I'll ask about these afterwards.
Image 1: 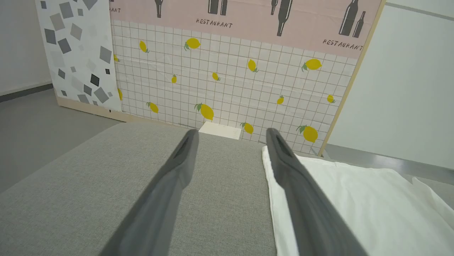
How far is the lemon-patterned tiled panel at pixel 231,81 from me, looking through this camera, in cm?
About 92.5 cm
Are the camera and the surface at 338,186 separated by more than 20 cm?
Yep
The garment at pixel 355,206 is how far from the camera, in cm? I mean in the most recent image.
About 32.1 cm
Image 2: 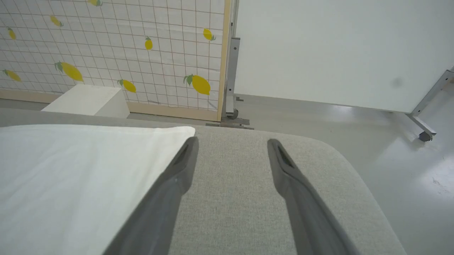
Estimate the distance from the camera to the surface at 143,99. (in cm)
About 86.4 cm
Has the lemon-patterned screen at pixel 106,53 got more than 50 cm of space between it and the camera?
Yep
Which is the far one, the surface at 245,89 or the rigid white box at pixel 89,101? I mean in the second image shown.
The surface at 245,89
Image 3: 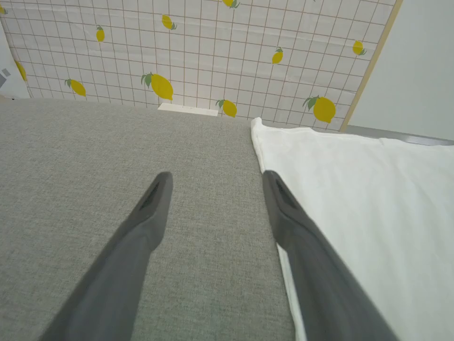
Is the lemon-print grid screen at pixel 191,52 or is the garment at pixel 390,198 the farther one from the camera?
The lemon-print grid screen
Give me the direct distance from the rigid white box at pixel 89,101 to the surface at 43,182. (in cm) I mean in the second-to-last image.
About 64.7 cm
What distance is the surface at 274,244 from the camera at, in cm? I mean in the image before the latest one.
About 19.4 cm
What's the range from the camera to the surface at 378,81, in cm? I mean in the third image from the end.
About 93.3 cm
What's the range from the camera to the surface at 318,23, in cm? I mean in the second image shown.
About 76.0 cm
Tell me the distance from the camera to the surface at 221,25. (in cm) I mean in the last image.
About 69.8 cm
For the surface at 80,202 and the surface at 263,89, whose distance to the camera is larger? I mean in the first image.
The surface at 263,89
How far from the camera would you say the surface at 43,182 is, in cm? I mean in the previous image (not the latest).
About 21.3 cm
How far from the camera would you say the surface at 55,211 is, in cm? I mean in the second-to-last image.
About 19.0 cm
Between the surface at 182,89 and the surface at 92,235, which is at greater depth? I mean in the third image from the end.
The surface at 182,89
